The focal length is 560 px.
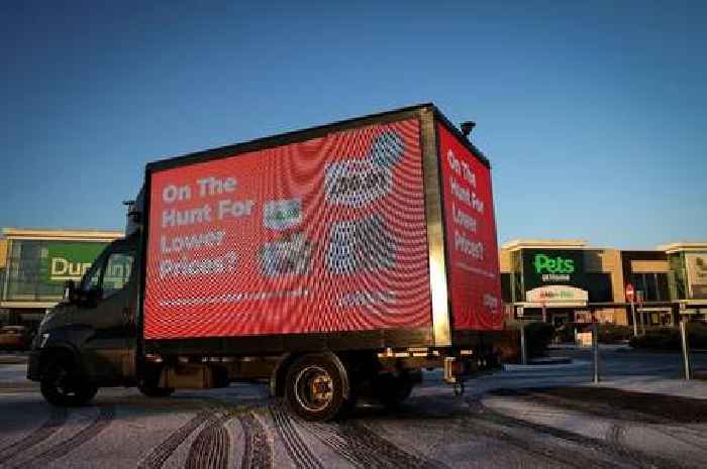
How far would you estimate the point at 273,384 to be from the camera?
7.33 m

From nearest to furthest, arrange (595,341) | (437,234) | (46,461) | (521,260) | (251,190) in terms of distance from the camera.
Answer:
1. (46,461)
2. (437,234)
3. (251,190)
4. (595,341)
5. (521,260)

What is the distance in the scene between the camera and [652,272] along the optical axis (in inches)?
2482

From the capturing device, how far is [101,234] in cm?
6356

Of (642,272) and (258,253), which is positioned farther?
(642,272)

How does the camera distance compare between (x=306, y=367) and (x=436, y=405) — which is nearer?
(x=306, y=367)

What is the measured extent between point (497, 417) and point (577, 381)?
5.73m

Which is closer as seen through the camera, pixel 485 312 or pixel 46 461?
pixel 46 461

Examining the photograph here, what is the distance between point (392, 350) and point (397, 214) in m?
1.69

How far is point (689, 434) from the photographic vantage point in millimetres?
6242

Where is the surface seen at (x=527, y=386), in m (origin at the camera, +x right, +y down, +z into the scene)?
(3.58, 3.14, 11.42)

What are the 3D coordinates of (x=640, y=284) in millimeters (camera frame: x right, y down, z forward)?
(31755, 5581, 61375)

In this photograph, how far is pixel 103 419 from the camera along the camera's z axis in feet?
25.8

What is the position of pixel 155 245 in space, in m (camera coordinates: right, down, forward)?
(-3.08, 0.17, 8.62)

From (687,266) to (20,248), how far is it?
73770 millimetres

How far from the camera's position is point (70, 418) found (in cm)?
802

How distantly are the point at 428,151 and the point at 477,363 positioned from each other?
289cm

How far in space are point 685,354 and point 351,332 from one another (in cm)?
942

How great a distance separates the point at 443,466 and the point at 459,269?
2762mm

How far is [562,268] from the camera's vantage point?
5856 centimetres

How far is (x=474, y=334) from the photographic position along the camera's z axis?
23.8 ft

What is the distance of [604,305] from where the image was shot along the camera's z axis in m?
58.9

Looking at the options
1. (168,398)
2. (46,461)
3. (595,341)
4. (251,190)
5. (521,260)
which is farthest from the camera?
(521,260)
